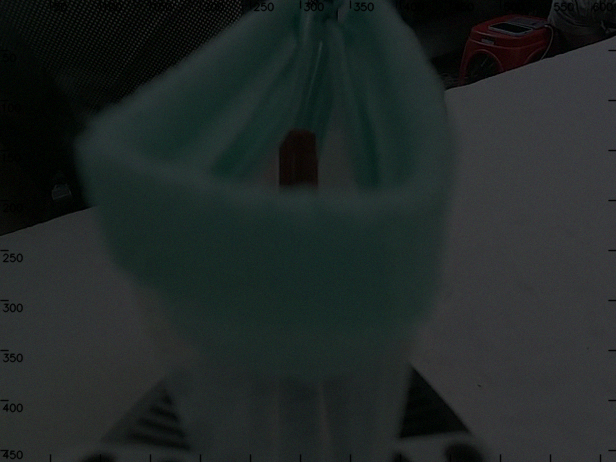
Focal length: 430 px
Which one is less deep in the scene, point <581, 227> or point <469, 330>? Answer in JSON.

{"estimate": "point <469, 330>"}

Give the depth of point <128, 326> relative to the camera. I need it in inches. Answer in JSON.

{"estimate_in": 12.4}

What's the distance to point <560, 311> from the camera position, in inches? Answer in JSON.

{"estimate_in": 10.7}

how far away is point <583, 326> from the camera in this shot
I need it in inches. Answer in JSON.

{"estimate_in": 10.3}

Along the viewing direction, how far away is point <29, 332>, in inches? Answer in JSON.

{"estimate_in": 12.8}

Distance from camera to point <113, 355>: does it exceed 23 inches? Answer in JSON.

{"estimate": false}

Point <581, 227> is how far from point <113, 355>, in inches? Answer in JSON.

{"estimate_in": 13.8}

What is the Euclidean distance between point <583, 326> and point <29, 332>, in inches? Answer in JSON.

{"estimate_in": 15.0}

